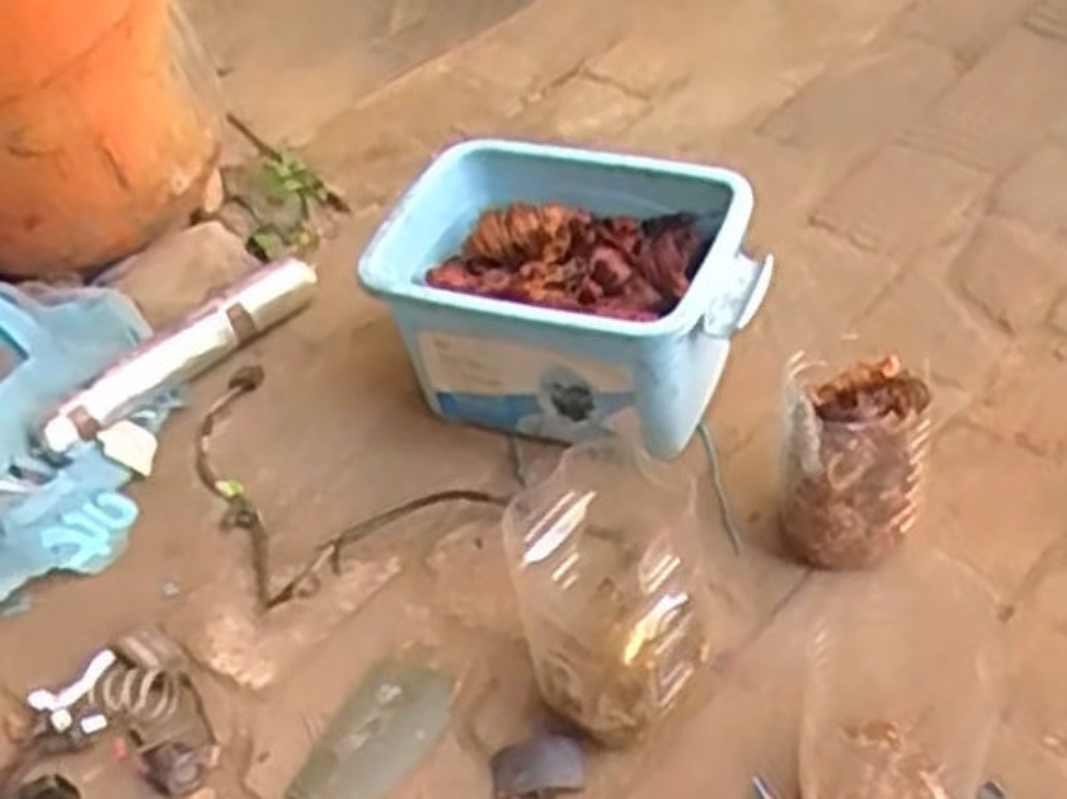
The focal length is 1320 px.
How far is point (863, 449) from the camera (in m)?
0.851
